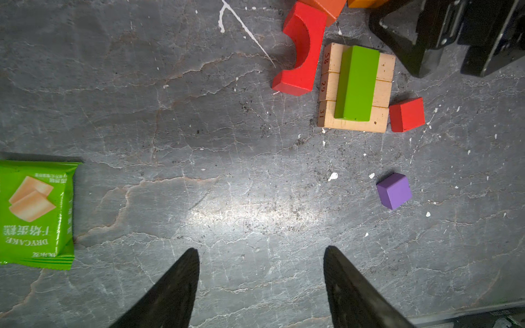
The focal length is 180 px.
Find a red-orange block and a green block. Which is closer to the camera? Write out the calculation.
Red-orange block: at (407, 113), depth ≈ 20.2 cm
Green block: at (359, 62), depth ≈ 16.7 cm
Depths: 16.7 < 20.2
Closer: green block
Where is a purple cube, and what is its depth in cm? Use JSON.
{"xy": [392, 188], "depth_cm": 21.2}
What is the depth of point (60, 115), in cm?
14.8
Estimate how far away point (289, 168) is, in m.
0.197
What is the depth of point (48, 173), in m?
0.141
